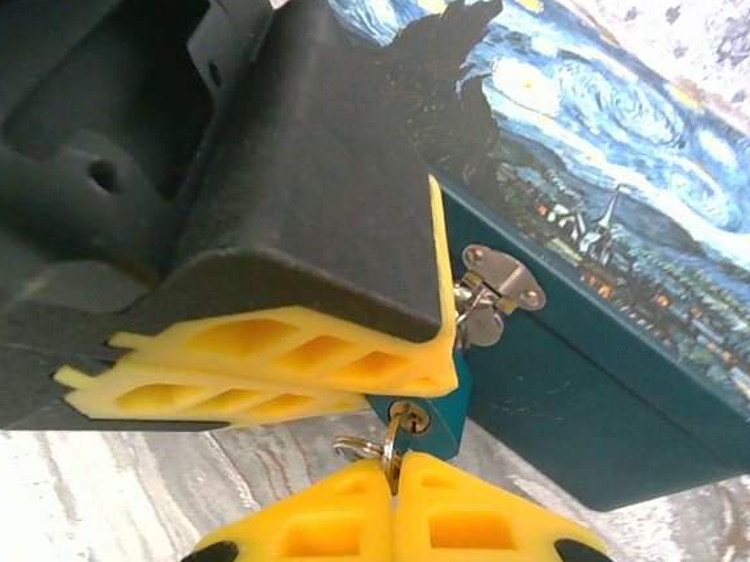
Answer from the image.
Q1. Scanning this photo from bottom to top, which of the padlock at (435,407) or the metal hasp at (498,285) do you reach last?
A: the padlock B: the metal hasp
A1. B

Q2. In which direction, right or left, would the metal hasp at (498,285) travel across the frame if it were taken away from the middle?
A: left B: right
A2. B

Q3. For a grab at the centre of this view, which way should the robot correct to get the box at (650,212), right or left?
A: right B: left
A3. A

